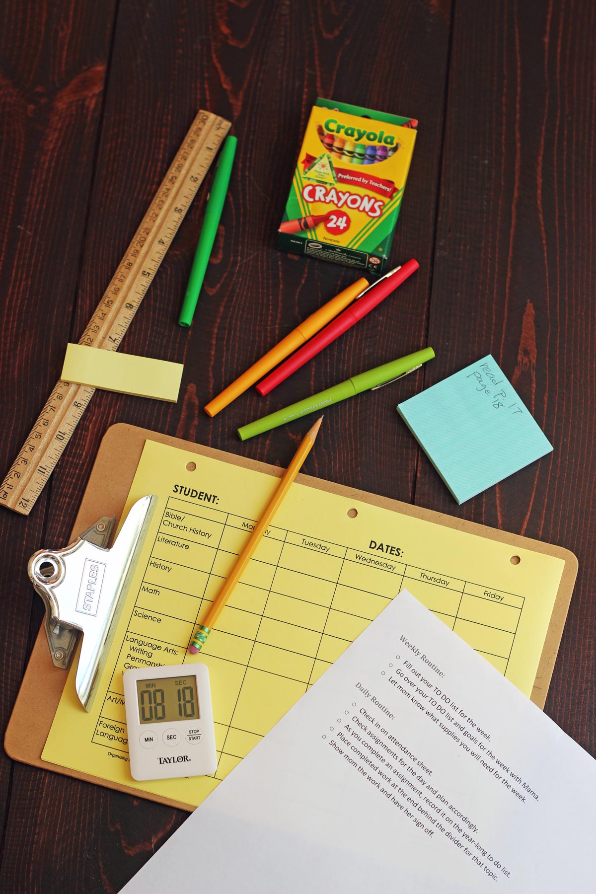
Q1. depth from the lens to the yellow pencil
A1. 62.7 centimeters.

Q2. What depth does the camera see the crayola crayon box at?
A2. 66.3 centimeters.

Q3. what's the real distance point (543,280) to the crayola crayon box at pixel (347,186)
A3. 15.3 centimeters.

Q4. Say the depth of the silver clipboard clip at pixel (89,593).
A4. 61.1 centimeters.

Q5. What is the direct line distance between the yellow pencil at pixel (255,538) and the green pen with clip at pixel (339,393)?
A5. 11.2 centimeters.

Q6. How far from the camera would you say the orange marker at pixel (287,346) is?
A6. 65.5 centimeters.

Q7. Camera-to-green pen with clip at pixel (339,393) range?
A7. 64.9 centimeters.

